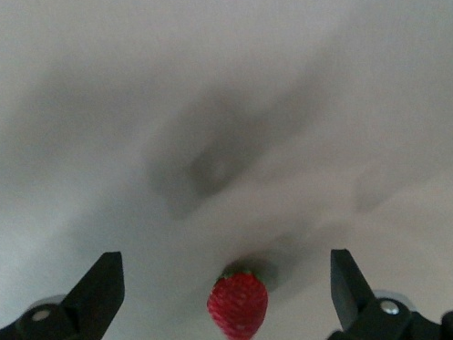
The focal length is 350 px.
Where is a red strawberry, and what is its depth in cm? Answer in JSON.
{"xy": [237, 300], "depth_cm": 18.2}
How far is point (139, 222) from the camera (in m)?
0.185
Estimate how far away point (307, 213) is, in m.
0.184
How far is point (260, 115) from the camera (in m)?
0.163
